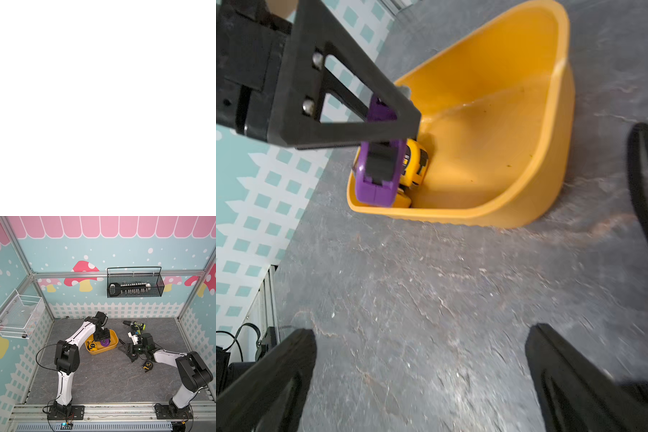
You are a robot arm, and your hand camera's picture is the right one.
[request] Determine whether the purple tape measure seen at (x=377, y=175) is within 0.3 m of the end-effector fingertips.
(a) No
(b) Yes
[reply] b
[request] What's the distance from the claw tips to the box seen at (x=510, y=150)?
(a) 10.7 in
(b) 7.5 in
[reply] b
